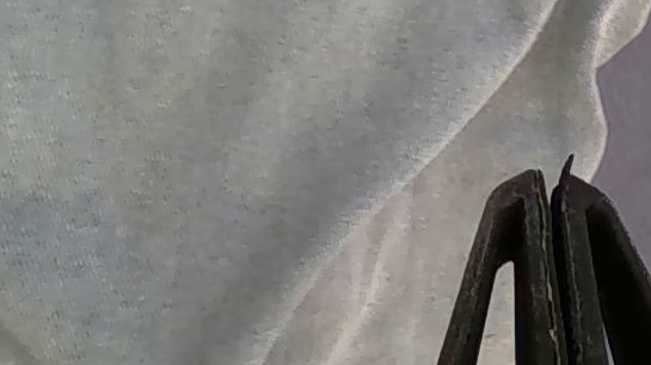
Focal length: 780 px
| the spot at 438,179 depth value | 263 millimeters |
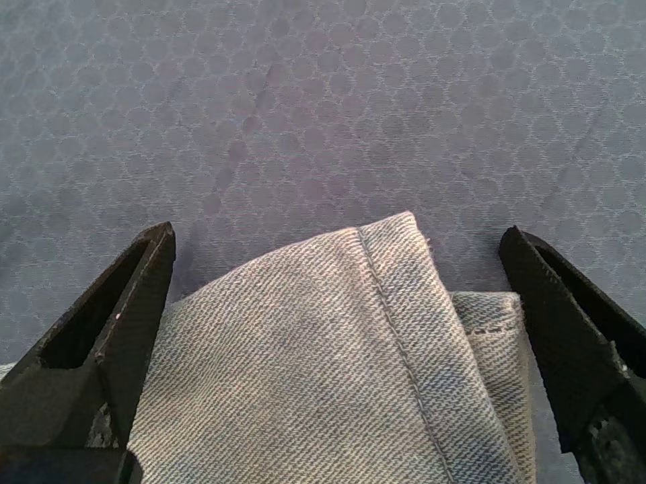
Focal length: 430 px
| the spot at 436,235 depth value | 129 millimeters |
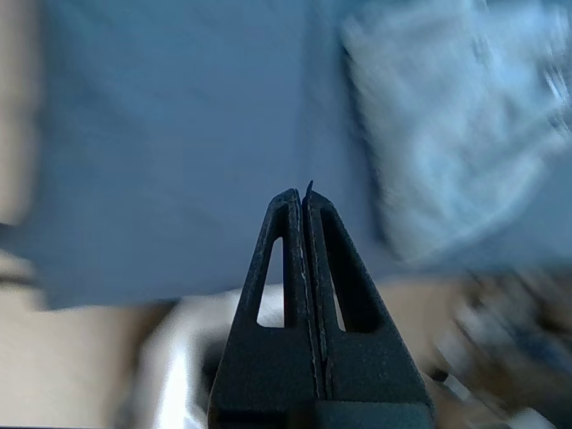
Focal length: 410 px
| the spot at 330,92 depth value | 430 millimeters |
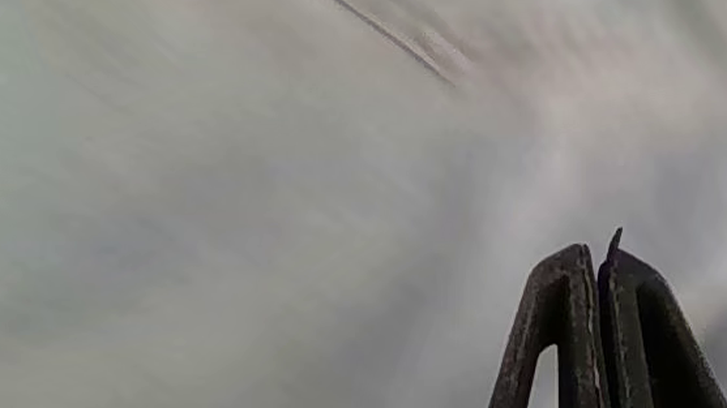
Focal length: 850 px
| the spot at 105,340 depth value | 239 millimeters |
